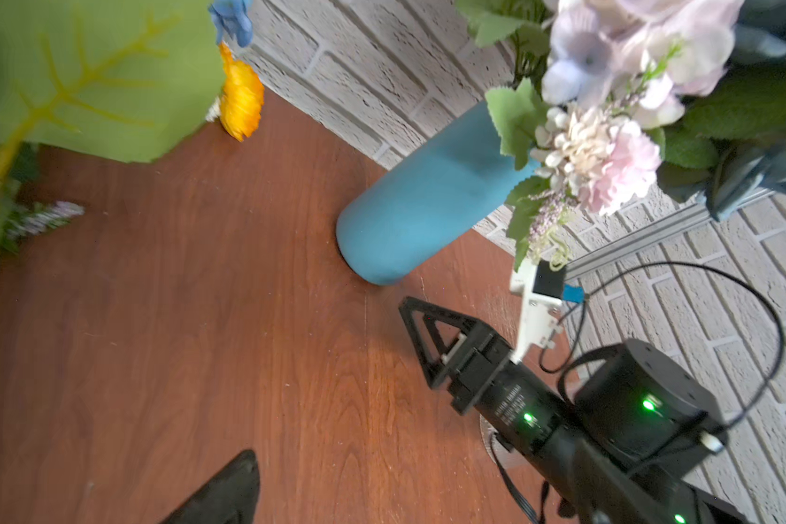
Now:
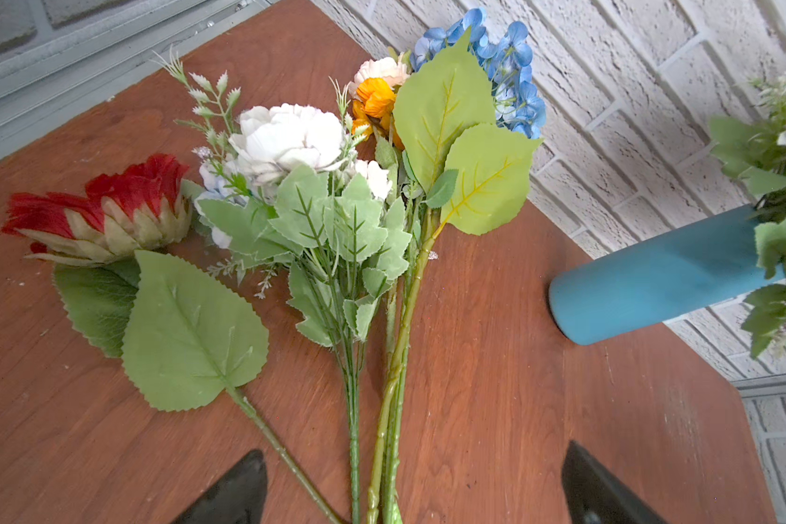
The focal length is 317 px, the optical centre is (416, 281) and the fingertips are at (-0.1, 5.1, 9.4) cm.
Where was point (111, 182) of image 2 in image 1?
out of view
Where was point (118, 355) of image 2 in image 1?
out of view
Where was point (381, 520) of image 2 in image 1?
out of view
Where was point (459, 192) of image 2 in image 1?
[45, 77]
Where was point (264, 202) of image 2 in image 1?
out of view
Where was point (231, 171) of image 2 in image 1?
out of view
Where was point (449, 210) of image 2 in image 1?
[21, 114]
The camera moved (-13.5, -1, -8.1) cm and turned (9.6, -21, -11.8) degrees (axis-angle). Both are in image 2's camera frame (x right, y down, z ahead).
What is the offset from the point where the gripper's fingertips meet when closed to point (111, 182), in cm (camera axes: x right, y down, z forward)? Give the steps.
In image 1: out of view, so can't triangulate
Depth ≈ 16.5 cm
Right of the camera ≈ -15.9 cm
Down from the camera ≈ -4.9 cm
From the fingertips = (right, down, depth) − fingertips = (-15.9, -4.9, 16.5) − (-0.1, 5.1, 9.4) = (-15.8, -10.0, 7.1) cm
Between the fingers? no
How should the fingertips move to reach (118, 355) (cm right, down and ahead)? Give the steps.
In image 1: out of view, so can't triangulate
Depth ≈ 17.4 cm
Right of the camera ≈ -16.4 cm
Down from the camera ≈ 3.7 cm
From the fingertips = (right, down, depth) − fingertips = (-16.4, 3.7, 17.4) − (-0.1, 5.1, 9.4) = (-16.3, -1.4, 8.0) cm
Between the fingers? no
